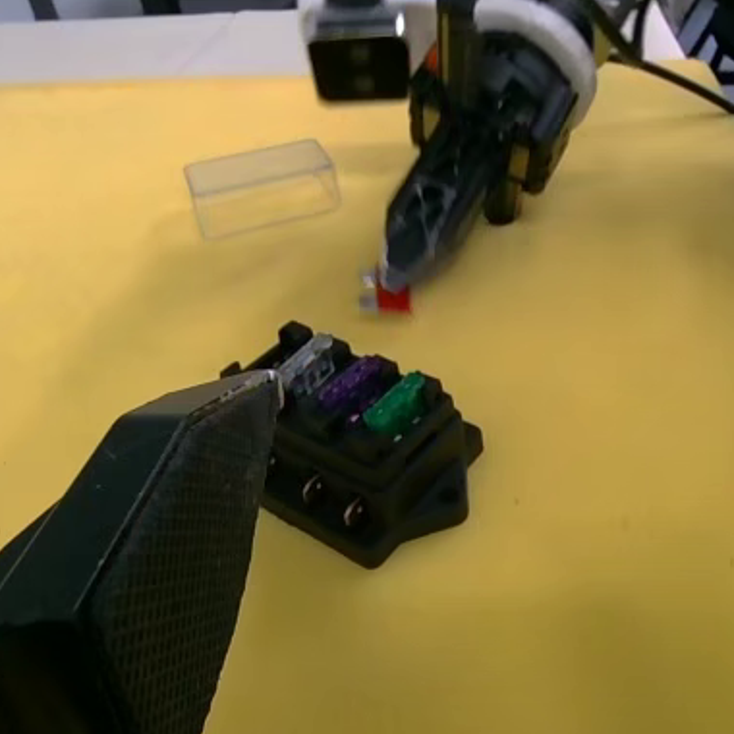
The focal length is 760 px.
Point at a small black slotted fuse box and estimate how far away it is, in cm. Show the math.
Location: (375, 445)
Edge pixels: (316, 538), (388, 359)
Apparent span = √((388 − 316)² + (538 − 359)²) = 193 px
True span ≈ 4.8 cm
Distance = focal length × true span ÷ apparent span = 760 × 4.8 ÷ 193 = 18.9 cm
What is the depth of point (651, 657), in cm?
15.7
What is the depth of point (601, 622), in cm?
16.6
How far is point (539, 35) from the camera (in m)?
0.277
